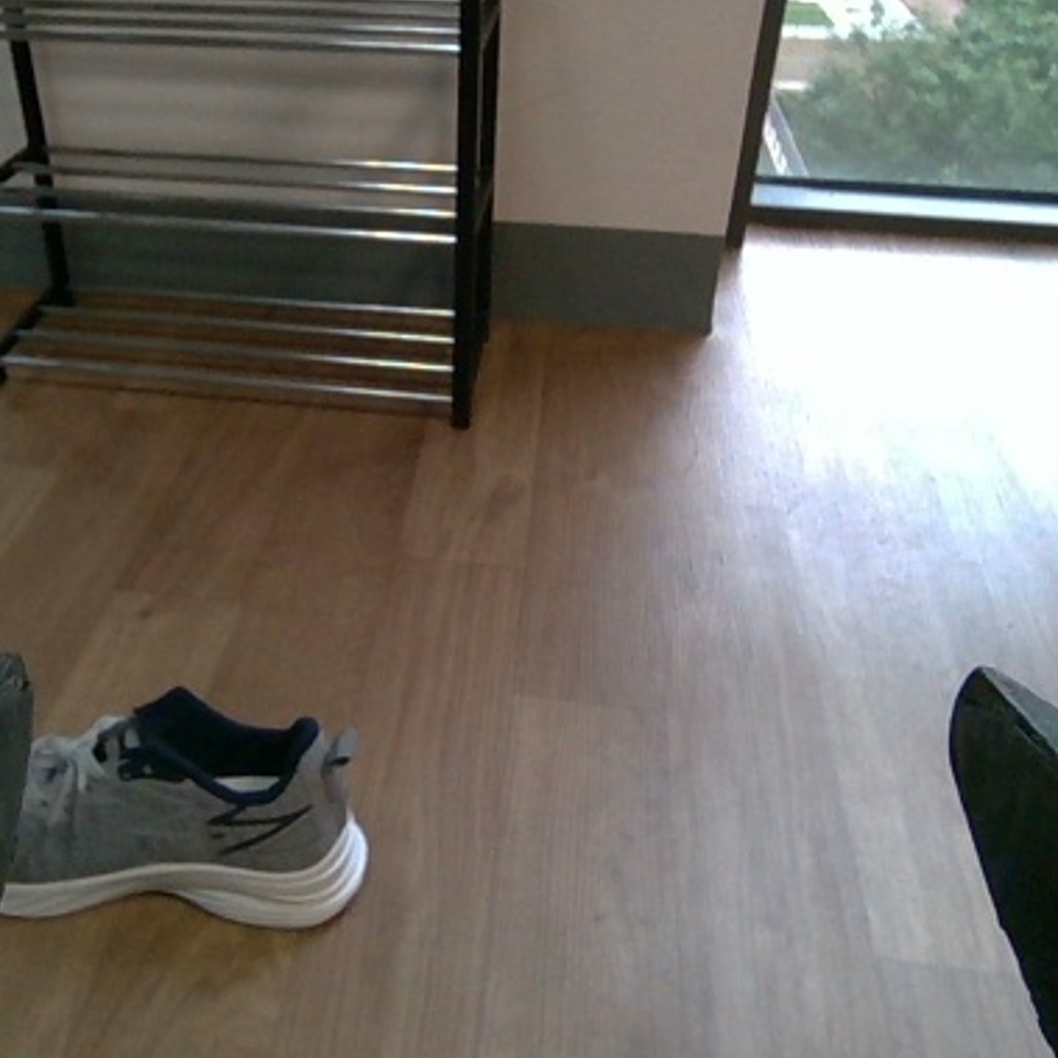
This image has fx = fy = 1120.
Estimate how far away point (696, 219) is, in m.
1.217
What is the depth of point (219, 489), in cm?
99.5
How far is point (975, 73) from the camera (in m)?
1.543
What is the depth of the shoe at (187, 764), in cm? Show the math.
Actual span ~ 11.7 cm
Edge pixels: (182, 898), (191, 692)
Span in pixels = sqrt((191 - 182)**2 + (898 - 692)**2) = 206 px
Distance from the camera = focal length * actual span / span in pixels = 1120 * 11.7 / 206 = 63.6 cm
